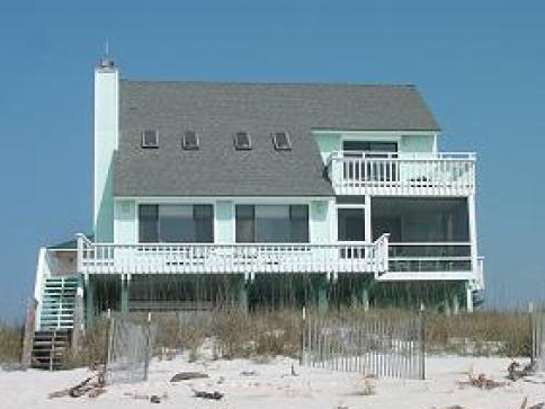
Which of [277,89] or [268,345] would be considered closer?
[268,345]

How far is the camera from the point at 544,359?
20.7m

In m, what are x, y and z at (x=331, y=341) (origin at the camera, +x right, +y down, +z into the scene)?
(1.13, 2.62, 21.46)

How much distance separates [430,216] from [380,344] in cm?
2047

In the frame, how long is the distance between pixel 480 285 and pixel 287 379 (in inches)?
737

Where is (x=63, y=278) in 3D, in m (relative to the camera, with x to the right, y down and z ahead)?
(-6.05, 2.15, 32.78)

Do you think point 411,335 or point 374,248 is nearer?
point 411,335

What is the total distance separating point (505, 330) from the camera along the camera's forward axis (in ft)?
80.9

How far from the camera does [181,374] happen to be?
2037cm

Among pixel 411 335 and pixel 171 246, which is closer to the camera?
pixel 411 335

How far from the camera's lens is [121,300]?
35.0 metres

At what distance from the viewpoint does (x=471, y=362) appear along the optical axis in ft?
73.6

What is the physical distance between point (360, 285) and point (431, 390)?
59.9 feet

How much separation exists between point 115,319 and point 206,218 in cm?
1574

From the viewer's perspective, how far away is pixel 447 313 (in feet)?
97.6

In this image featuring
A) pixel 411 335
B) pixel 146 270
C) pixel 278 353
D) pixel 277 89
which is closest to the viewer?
pixel 411 335

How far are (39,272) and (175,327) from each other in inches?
287

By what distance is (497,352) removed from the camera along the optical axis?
77.8 feet

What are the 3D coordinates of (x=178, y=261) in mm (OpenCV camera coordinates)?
(-2866, 1751, 34433)

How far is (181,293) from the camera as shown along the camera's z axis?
1401 inches

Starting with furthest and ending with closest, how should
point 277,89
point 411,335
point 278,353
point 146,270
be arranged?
point 277,89, point 146,270, point 278,353, point 411,335

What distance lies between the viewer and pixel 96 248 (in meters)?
33.9

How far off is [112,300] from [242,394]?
18130 millimetres
